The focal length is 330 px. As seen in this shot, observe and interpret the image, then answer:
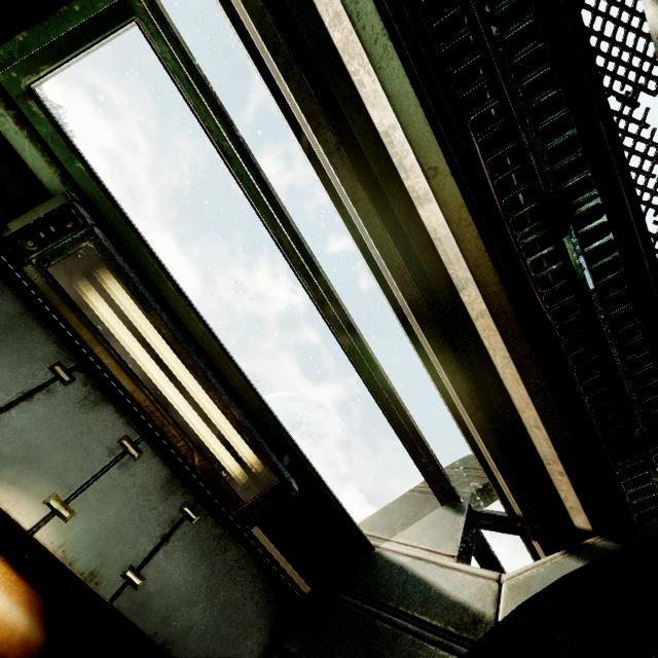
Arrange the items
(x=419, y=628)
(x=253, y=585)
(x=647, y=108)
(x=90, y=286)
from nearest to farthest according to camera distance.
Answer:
(x=647, y=108) → (x=90, y=286) → (x=419, y=628) → (x=253, y=585)

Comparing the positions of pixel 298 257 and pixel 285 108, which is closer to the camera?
pixel 285 108

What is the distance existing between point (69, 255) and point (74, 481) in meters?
1.12

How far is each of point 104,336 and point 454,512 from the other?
2452mm

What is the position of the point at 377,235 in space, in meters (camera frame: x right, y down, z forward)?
(0.23, -0.44, 1.56)

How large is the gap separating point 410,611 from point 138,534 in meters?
1.60

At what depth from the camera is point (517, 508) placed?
6.77 feet

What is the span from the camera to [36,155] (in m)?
1.59

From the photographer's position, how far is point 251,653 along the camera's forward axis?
80.0 inches

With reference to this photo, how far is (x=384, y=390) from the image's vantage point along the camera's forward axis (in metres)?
2.10

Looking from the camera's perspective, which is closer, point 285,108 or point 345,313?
point 285,108

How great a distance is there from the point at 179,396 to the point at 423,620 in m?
1.85

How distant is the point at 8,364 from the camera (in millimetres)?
1580

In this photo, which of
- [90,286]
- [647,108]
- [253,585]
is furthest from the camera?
[253,585]

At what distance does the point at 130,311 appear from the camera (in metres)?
1.72

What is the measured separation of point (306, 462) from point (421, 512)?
99cm

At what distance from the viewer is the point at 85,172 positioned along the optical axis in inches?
64.4

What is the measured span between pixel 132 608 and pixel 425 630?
155 centimetres

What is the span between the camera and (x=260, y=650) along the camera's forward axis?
2.07 m

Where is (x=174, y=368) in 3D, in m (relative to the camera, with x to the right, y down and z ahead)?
(-0.85, 0.22, 1.81)

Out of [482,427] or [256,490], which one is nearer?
[482,427]

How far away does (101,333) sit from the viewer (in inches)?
67.4

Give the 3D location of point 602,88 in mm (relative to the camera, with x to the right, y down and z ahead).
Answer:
(972, -852, 1167)
